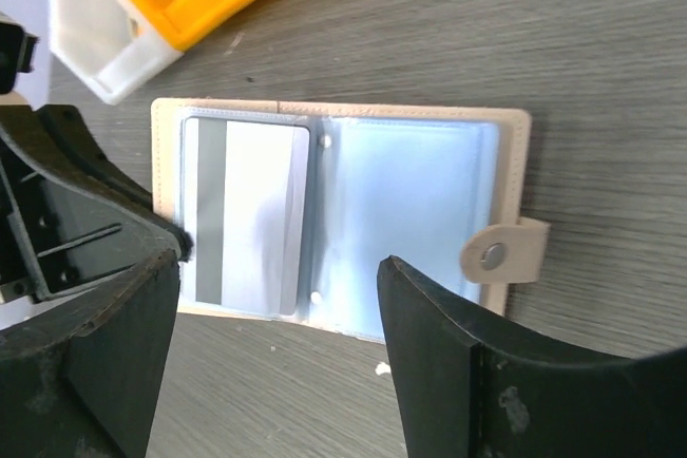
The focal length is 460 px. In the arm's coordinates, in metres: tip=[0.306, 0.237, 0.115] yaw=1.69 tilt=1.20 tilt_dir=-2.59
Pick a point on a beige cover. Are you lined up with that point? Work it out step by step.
Beige cover: at (518, 232)
Spot straight below the gripper: (432, 268)
Offset right in the image: about 0.049 m
Offset up in the image: about 0.012 m
Image right, in the arm's axes = (cos(yaw), sin(yaw)) = (cos(1.69), sin(1.69)) = (-0.119, 0.993)
Image up, in the arm's axes = (-sin(yaw), cos(yaw)) = (-0.993, -0.119)
Move = offset right * image right + offset up * image up = 0.049 * (-0.119, 0.993) + 0.012 * (-0.993, -0.119) = (-0.018, 0.047) m
Target = tip + move = (0.306, 0.237) + (-0.018, 0.047) = (0.288, 0.284) m
Length of the move = sqrt((-0.018)^2 + 0.047^2) = 0.050 m
Lined up (within 0.02 m)? 0.050 >= 0.02, so no
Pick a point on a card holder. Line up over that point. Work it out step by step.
Card holder: at (310, 188)
Spot straight below the gripper: (432, 268)
Offset right in the image: about -0.024 m
Offset up in the image: about 0.034 m
Image right, in the arm's axes = (cos(yaw), sin(yaw)) = (cos(1.69), sin(1.69)) = (-0.119, 0.993)
Image up, in the arm's axes = (-sin(yaw), cos(yaw)) = (-0.993, -0.119)
Move = offset right * image right + offset up * image up = -0.024 * (-0.119, 0.993) + 0.034 * (-0.993, -0.119) = (-0.031, -0.028) m
Target = tip + move = (0.306, 0.237) + (-0.031, -0.028) = (0.275, 0.209) m
Length of the move = sqrt((-0.031)^2 + (-0.028)^2) = 0.042 m
Lined up before moving (within 0.02 m)? 0.042 >= 0.02, so no
